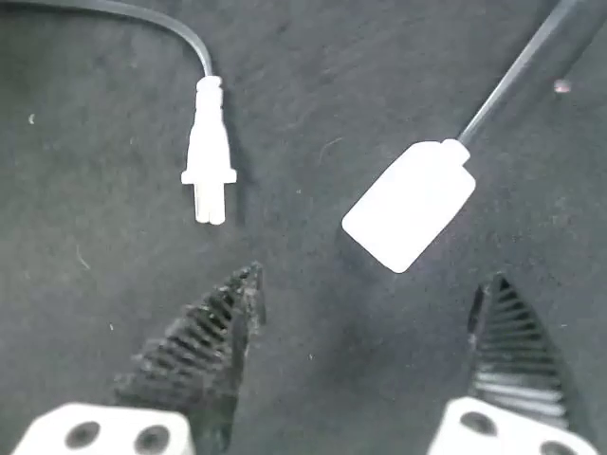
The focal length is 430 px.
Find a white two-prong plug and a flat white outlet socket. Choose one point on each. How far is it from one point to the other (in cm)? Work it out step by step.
White two-prong plug: pixel (210, 161), depth: about 17.0 cm
Flat white outlet socket: pixel (410, 203), depth: about 17.5 cm
Offset in the image plane: about 8.2 cm
Depth offset = 17.5 - 17.0 = 0.5 cm
Distance = sqrt(offset in the image plane^2 + depth offset^2) = sqrt(8.2^2 + 0.5^2) = 8.2 cm
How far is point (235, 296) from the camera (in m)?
0.113
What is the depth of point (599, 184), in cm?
20.1
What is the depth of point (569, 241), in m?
0.206
